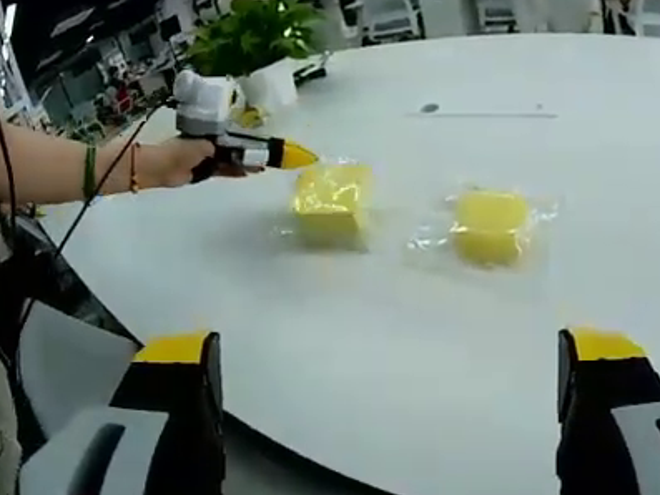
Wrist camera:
Estimate the camera's range to point <148, 271>. (Unit: millimetres) A rough figure will do. Leave out the unit.
Answer: 531
Work out how far point <148, 271> is from point <341, 477>. (Unit: millimetres) A rough figure will do. Leave out the unit.
Answer: 442
Point <100, 57> to point <411, 188>, how far, in millimetres? A rough figure will do. Leave out the unit.
Answer: 6456
Point <100, 186> — depth, in millimetres? A rough figure will do. Leave out the unit.
Answer: 369
Determine the distance from point <100, 186> to point <569, 15>. (Unit: millimetres) A rough figure will do. Leave out the unit.
Answer: 3311
Looking from the camera, how much further away is point <433, 316> than point <341, 477>, in millimetres? A rough figure will do. Leave out the unit.
Answer: 76
